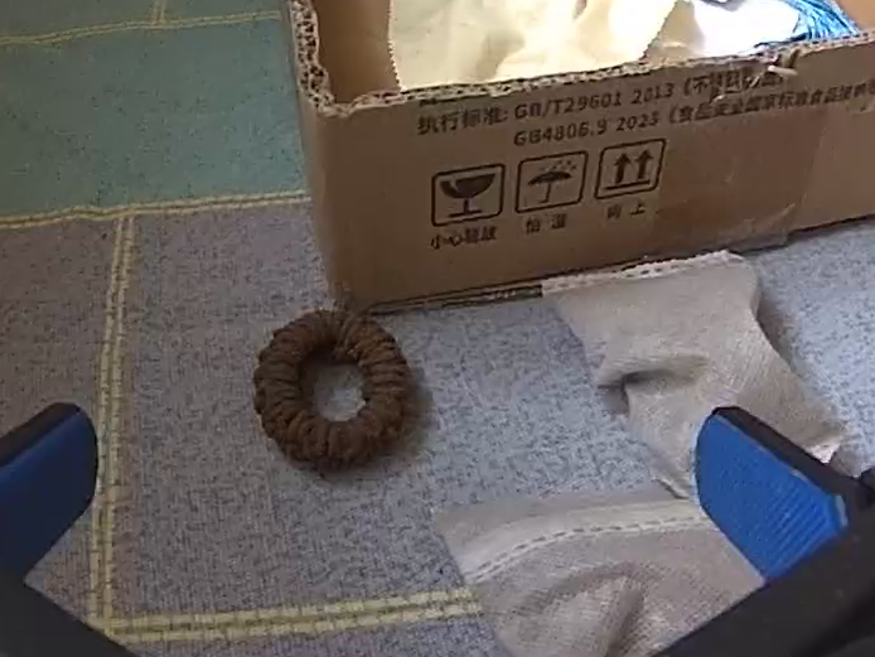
I need the width of the brown hair scrunchie located at x=313, y=440. Give it in m. 0.042
Between the yellow cloth located at x=550, y=14 and the cardboard box located at x=453, y=191, which is at greater depth? yellow cloth
Find the depth of the brown hair scrunchie located at x=313, y=440. Give it in m. 0.234
